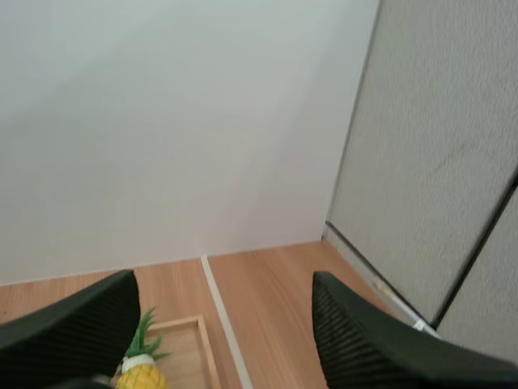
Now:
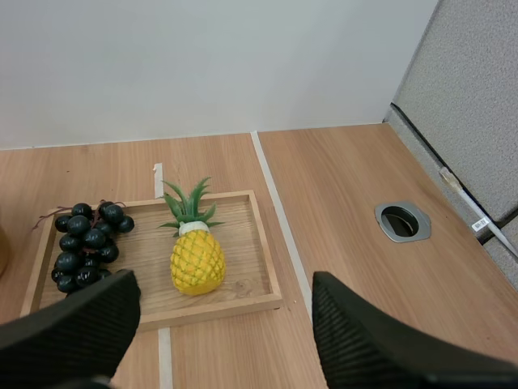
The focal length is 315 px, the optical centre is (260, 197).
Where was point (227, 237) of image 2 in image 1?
[174, 369]
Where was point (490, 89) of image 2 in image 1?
[395, 208]
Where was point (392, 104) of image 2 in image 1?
[326, 222]
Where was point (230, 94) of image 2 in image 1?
[179, 224]
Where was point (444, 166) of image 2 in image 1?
[377, 275]
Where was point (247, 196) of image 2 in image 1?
[196, 322]
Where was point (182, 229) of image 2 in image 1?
[125, 366]
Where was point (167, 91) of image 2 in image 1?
[119, 226]
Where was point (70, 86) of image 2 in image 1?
[24, 226]
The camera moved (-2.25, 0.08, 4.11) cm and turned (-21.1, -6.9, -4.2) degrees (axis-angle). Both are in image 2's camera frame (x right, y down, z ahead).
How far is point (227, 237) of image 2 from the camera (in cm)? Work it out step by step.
In image 1: (174, 369)
Lens distortion: small
Without the rotation = (174, 369) rotated by (21.1, 6.9, 4.2) degrees = (214, 232)
Parallax in x = 214 - 227 = -13 px
Pixels from centre = 214 - 260 = -46 px
Depth = (focal length * move right - pixels from centre * move ahead) / parallax = (315 * (-2.25) - (-46) * 4.11) / (-13) = (-708.75 - (-189.06)) / (-13) = -519.69 / (-13) = 40.0 cm
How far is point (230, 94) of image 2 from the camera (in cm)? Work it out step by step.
In image 1: (179, 224)
Lens distortion: small
Without the rotation = (179, 224) rotated by (21.1, 6.9, 4.2) degrees = (219, 101)
Parallax in x = 219 - 230 = -11 px
Pixels from centre = 219 - 260 = -41 px
Depth = (focal length * move right - pixels from centre * move ahead) / parallax = (315 * (-2.25) - (-41) * 4.11) / (-11) = (-708.75 - (-168.51)) / (-11) = -540.24 / (-11) = 49.1 cm
